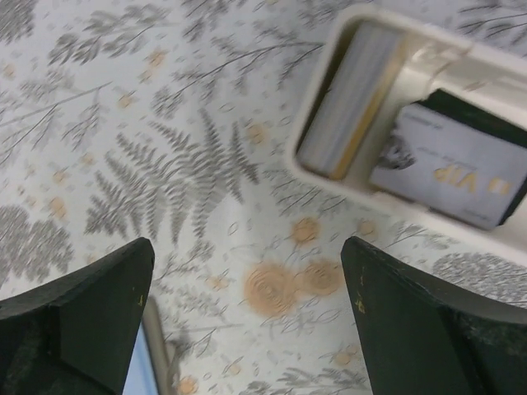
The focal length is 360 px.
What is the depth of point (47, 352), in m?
0.073
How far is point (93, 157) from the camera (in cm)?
29.2
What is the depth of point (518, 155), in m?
0.220
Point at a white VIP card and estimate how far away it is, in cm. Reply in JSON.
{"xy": [454, 169], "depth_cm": 22.7}
